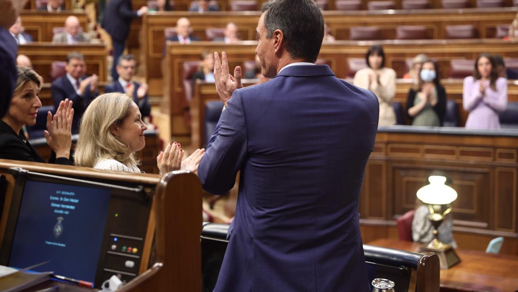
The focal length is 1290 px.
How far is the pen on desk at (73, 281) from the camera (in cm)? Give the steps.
Edges: (52, 276), (94, 286)
Physical size: about 9.4 cm
Size in the image = sqrt((94 - 52)^2 + (286 - 276)^2) = 43 px
Distance from the camera = focal length * physical size / size in the image = 1290 * 9.4 / 43 = 282.0 cm
